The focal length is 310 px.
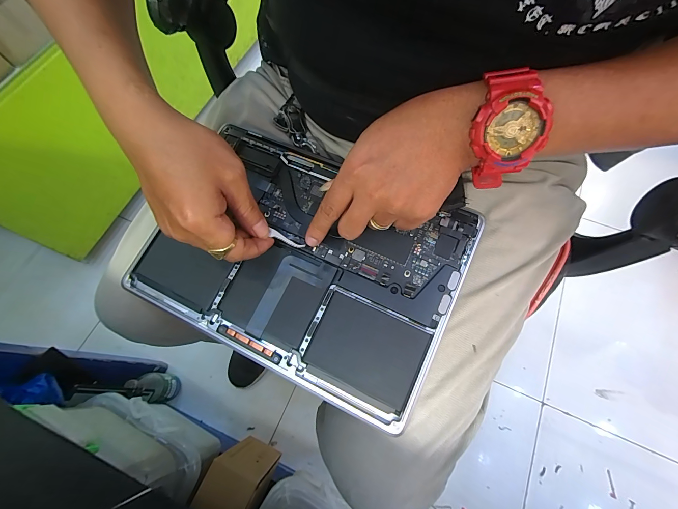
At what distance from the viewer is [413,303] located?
271mm

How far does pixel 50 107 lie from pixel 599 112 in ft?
3.394

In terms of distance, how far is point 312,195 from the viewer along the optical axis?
31.4 centimetres

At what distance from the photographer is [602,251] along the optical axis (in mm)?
331

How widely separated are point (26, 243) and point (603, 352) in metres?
1.942

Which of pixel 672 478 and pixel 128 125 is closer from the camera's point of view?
pixel 128 125

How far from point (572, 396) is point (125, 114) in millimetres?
1334

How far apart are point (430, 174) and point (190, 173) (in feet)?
0.574

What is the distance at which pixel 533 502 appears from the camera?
73.2cm

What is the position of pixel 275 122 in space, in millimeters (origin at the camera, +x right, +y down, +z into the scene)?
(-71, -147, 341)

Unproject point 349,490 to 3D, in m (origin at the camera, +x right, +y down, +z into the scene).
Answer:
(0.009, 0.202, 0.262)

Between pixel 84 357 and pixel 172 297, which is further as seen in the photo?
pixel 84 357

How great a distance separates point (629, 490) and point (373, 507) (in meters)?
0.911

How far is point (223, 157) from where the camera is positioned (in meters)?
0.232

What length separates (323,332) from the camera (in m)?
0.272

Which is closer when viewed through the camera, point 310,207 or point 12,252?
point 310,207

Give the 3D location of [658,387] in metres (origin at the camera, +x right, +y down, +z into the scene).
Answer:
(0.945, 0.394, 0.903)

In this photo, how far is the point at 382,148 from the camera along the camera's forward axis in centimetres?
22.9

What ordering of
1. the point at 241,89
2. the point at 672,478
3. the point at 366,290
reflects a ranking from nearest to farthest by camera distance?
the point at 366,290, the point at 241,89, the point at 672,478

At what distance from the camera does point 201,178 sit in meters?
0.219

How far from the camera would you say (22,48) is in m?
0.633

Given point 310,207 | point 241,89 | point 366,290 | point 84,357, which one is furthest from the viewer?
point 84,357

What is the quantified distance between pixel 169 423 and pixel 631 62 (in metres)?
0.704
